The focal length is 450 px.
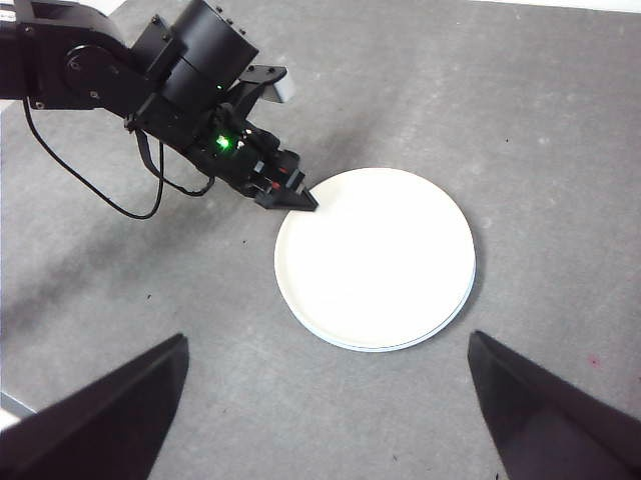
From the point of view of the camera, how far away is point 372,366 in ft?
1.40

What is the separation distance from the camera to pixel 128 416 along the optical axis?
0.301 feet

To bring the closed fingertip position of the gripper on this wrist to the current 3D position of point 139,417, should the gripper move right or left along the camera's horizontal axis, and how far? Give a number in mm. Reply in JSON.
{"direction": "left", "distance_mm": 41}

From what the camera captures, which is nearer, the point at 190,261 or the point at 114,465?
the point at 114,465

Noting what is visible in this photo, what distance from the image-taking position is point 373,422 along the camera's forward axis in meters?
0.40

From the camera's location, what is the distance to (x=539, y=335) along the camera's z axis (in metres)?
0.42

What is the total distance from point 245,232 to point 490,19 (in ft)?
1.61

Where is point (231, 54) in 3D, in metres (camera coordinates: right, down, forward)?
(-0.075, -0.143, 0.352)

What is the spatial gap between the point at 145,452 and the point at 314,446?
327 millimetres

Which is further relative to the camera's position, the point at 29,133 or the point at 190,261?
the point at 29,133

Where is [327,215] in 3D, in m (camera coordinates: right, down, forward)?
(-0.002, -0.027, 0.519)

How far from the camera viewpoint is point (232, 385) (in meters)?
0.44

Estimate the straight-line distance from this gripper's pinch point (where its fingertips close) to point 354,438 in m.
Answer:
0.31

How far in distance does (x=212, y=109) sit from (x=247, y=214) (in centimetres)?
18.4

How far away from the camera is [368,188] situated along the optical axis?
0.52 m

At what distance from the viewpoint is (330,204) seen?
0.52m

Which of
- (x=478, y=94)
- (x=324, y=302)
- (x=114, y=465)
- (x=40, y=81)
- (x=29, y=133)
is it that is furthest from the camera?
(x=29, y=133)

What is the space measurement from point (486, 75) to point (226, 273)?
435mm

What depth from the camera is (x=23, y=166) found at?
26.47 inches

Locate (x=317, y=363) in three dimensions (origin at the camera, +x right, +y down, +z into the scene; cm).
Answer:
(-1.0, 12.1, 43.7)

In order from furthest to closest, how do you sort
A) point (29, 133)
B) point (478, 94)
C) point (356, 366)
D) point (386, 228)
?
point (29, 133) → point (478, 94) → point (386, 228) → point (356, 366)

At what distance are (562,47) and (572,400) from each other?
671 mm

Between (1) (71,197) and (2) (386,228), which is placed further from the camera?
(1) (71,197)

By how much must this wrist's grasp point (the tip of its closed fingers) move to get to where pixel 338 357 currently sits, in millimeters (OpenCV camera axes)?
(8, 86, 313)

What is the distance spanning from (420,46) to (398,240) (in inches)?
13.64

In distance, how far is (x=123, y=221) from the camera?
0.58m

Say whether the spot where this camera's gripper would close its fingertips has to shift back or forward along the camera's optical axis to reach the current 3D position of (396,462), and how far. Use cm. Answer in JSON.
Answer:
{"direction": "forward", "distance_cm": 25.6}
